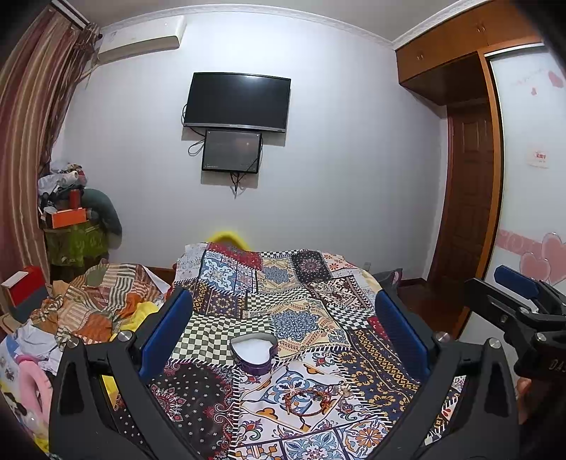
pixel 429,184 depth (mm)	1826
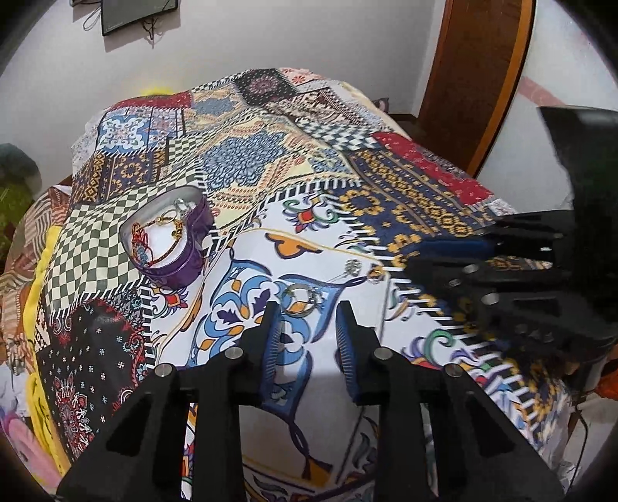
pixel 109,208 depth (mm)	234
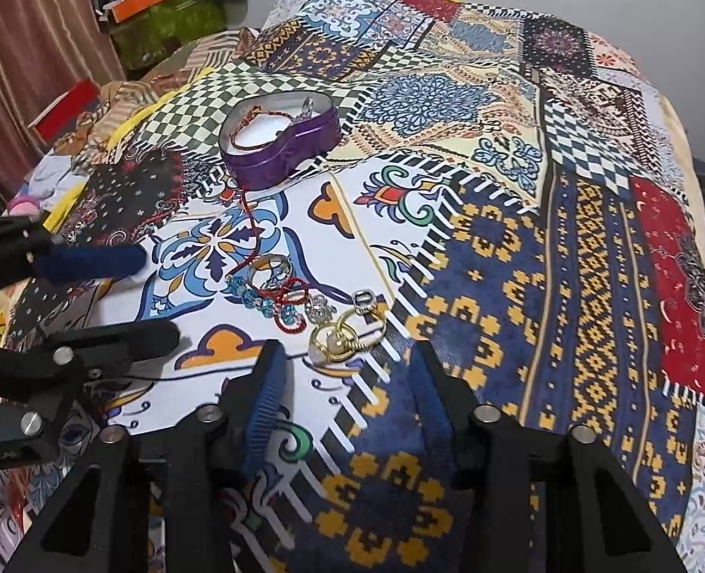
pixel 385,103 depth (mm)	276
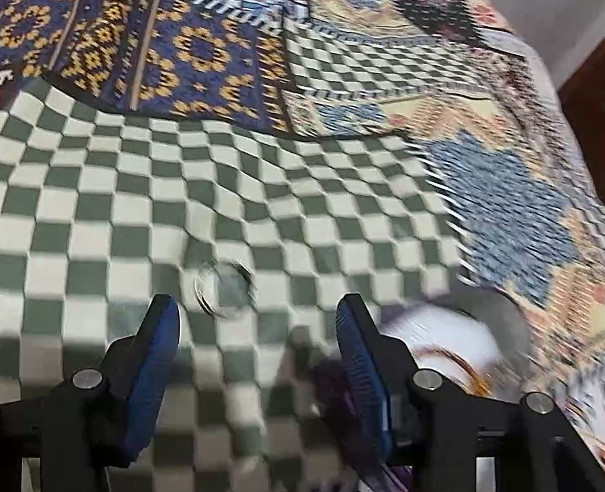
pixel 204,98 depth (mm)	224
